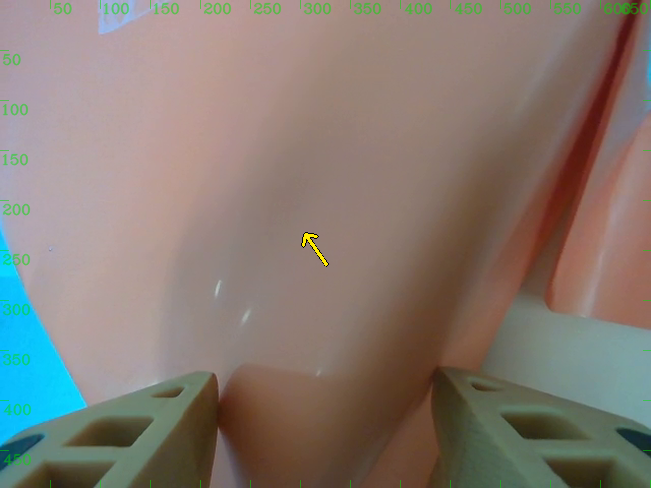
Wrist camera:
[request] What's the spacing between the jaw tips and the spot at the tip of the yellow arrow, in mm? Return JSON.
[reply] {"value_mm": 38}
